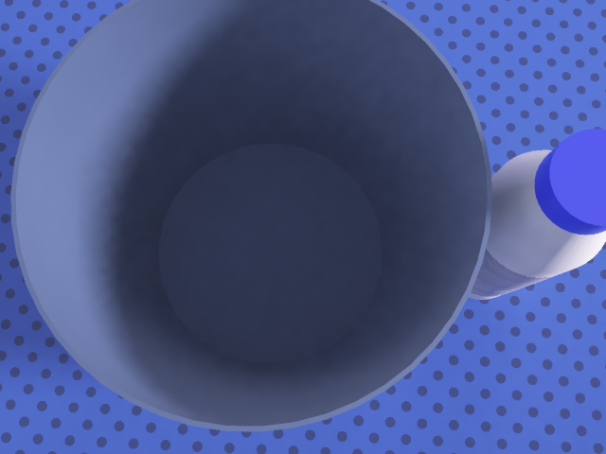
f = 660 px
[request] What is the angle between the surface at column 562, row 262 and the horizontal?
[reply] 71 deg
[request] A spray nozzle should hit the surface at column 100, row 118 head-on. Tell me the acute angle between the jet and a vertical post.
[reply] 84 deg
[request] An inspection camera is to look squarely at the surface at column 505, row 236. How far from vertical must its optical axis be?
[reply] 71 deg
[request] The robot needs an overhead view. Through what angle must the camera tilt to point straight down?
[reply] 12 deg
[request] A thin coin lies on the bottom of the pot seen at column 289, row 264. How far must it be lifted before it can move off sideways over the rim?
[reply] 121 mm
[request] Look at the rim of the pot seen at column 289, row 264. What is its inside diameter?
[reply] 148 mm
